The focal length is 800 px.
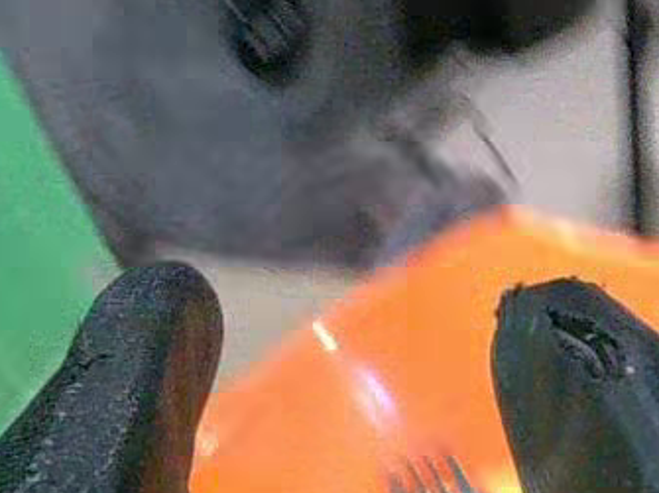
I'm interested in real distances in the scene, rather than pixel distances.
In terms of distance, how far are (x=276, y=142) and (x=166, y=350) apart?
0.626 meters

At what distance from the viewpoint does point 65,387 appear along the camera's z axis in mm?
72

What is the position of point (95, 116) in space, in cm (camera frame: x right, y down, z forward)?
(-18.0, -9.9, 60.4)

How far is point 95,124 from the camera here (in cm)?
60.6

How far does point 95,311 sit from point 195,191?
0.592 m

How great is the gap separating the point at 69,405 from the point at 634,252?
0.590ft

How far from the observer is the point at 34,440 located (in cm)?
6.6

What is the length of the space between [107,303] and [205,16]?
0.589 m

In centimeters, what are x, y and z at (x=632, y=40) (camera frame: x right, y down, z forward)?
(32.9, -22.5, 88.5)

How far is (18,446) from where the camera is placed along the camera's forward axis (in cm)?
6.6

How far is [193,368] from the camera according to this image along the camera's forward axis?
88mm

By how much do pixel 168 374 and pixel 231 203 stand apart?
62.9 centimetres

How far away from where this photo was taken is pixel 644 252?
0.215 meters

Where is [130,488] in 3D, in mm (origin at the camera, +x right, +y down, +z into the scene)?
(-16, 19, 63)

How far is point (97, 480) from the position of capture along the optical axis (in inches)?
2.44

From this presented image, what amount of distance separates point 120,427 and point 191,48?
0.600m

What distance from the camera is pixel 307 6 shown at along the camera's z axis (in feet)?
2.256

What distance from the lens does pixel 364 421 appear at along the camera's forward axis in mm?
258
